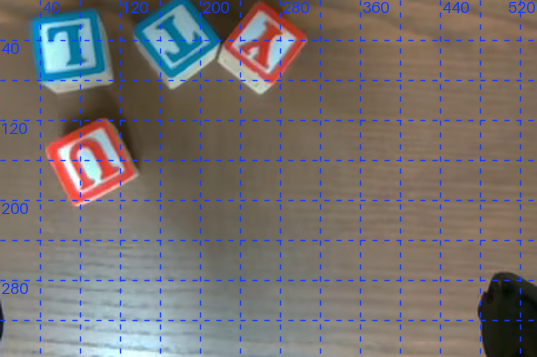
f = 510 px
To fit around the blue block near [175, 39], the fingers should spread 0.033 m.
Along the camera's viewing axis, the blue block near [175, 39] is 0.235 m out.
